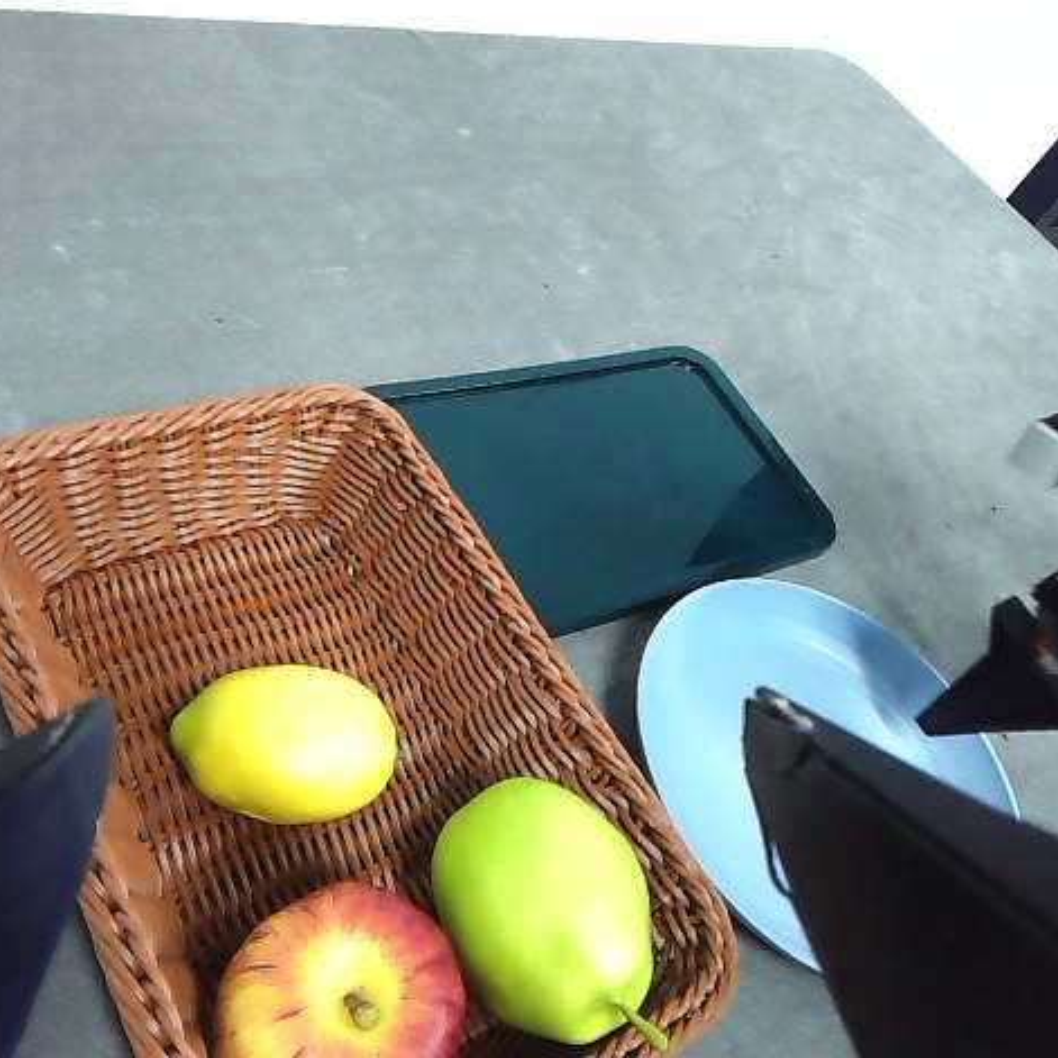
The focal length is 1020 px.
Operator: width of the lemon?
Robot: 54 millimeters
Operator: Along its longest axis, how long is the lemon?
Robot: 80 millimeters
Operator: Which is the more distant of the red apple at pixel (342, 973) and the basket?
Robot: the basket
